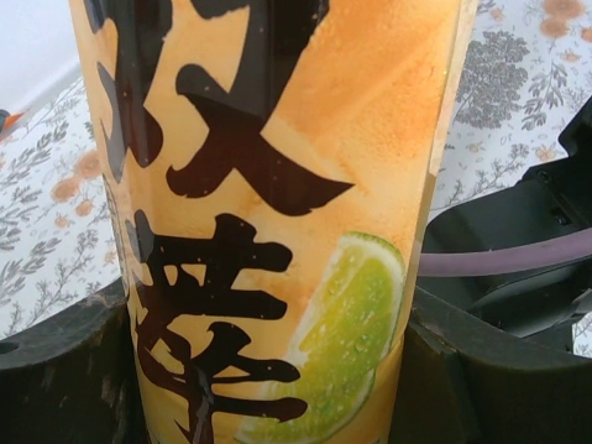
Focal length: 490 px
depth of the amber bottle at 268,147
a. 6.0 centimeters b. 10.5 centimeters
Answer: a.
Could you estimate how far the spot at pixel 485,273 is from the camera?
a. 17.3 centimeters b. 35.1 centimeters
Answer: a.
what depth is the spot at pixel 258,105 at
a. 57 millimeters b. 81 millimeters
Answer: a.
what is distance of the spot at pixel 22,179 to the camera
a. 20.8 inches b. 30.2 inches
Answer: a.
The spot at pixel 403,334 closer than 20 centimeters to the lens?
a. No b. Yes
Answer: b.
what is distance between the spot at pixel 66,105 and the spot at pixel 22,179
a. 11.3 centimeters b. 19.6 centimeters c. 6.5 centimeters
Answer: a.
